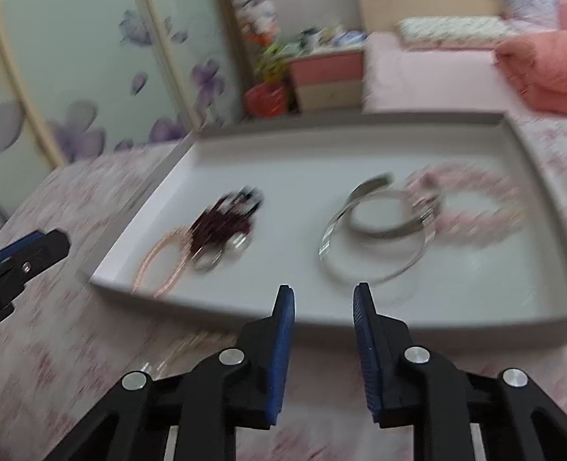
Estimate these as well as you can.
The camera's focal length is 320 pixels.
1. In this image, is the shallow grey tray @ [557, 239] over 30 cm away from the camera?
nope
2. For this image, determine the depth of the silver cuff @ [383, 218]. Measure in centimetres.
approximately 21.6 cm
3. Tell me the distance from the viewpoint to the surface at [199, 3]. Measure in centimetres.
approximately 152.7 cm
